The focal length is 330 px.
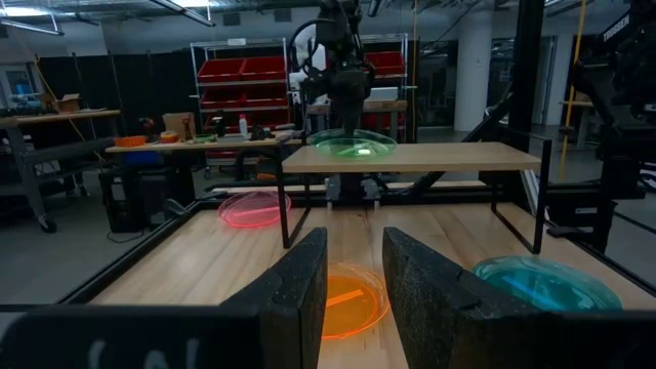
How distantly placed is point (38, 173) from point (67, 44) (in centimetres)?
220.9

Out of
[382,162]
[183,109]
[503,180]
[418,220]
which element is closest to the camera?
[382,162]

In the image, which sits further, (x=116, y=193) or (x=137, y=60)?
(x=137, y=60)

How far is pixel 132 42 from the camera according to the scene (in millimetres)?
4619

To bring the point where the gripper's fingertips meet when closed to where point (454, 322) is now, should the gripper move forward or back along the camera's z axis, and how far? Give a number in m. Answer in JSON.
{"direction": "back", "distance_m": 0.050}

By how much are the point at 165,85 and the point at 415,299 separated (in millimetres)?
4676

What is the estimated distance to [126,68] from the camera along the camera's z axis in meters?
4.02

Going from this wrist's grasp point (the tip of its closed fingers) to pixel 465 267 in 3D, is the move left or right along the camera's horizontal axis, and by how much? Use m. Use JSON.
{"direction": "right", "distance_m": 0.193}

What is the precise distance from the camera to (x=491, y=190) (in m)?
0.80

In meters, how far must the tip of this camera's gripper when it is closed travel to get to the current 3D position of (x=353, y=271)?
0.39

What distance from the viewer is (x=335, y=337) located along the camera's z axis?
36.2 centimetres

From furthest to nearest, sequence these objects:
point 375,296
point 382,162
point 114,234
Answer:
point 114,234
point 382,162
point 375,296

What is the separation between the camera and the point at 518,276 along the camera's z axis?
0.44 metres

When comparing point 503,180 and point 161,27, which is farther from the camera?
point 161,27

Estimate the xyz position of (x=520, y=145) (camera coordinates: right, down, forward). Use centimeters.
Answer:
(36.7, -8.3, 63.9)

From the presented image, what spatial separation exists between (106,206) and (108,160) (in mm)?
664

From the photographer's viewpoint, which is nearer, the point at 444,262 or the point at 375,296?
the point at 444,262

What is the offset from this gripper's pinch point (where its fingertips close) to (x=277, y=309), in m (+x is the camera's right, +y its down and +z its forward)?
(-0.019, 0.002, -0.053)

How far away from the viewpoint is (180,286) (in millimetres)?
475

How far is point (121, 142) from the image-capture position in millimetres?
3045

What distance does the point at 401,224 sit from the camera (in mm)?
661

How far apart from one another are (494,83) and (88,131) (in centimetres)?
499.3

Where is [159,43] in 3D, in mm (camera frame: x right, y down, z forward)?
(-2405, -2033, 4635)

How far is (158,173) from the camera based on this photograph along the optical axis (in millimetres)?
3000

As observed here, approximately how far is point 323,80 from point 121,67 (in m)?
4.42

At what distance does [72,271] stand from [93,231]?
838mm

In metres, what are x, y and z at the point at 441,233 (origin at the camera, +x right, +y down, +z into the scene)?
(0.206, 0.084, 0.616)
